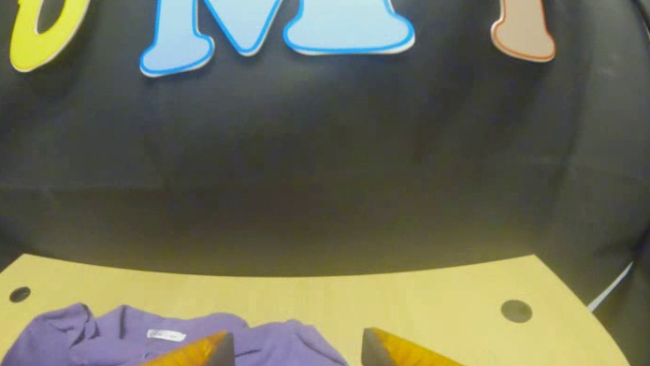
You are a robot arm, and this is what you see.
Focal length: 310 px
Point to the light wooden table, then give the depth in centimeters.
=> (443, 314), 35 centimetres
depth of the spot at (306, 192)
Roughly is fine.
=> About 40 centimetres.
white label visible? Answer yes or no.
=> Yes.
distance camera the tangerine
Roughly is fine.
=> I can't see the tangerine here.
